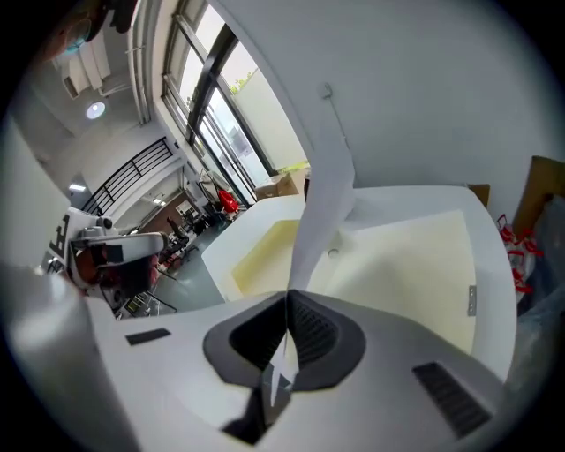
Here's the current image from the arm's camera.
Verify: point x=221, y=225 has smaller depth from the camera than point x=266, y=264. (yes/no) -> No.
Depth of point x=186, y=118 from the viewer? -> Approx. 8 feet.
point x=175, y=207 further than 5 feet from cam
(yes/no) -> Yes.
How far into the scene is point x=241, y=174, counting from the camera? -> Approx. 8 feet.
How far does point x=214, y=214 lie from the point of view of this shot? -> Approx. 13 feet.
